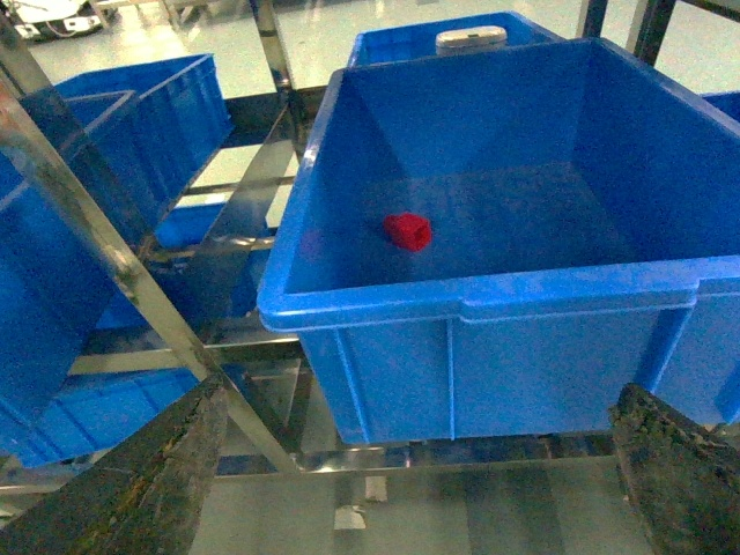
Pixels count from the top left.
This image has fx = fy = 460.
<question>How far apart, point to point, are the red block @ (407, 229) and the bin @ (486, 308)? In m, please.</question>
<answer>0.329 m</answer>
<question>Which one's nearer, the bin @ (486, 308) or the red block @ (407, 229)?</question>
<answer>the bin</answer>
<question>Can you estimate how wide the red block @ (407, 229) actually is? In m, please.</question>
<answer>0.066 m</answer>
